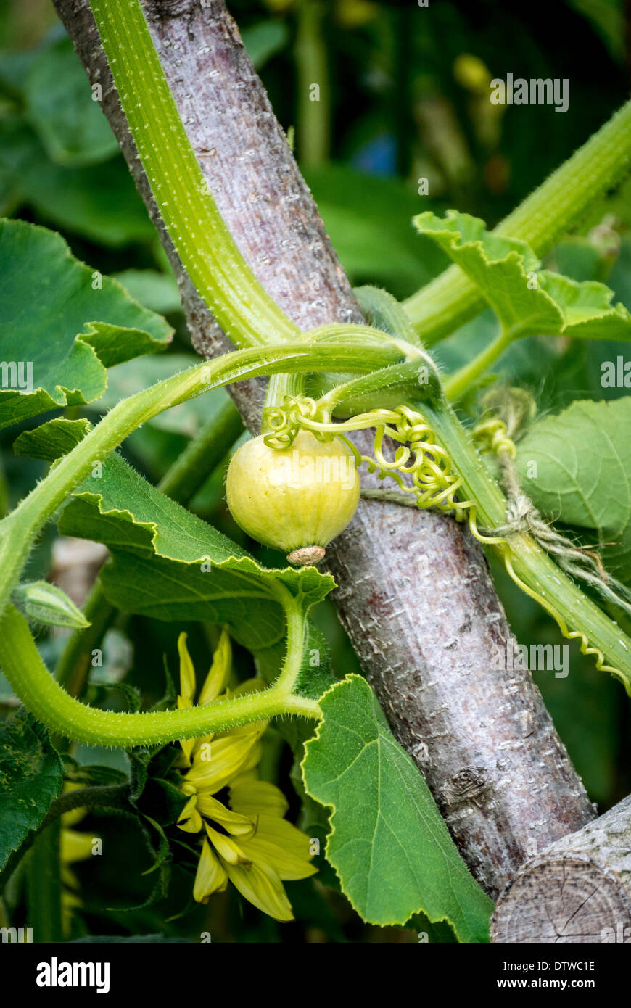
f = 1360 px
1. dist the young squash fruit at [294, 494] to the flower petal at [217, 671]? Measure in millimeters. Answer in JSON.
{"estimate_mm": 124}
2. The yellow flower at [236, 803] length? Measure in millimeters. Answer in JSON.
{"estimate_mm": 127}
3. Looking at the picture, what's the actual width of the young squash fruit? Measure in millimeters. Answer in JSON.
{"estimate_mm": 50}
4. Find the distance between the young squash fruit and the camera. Measure in millimeters. Answer in JSON.
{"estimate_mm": 504}
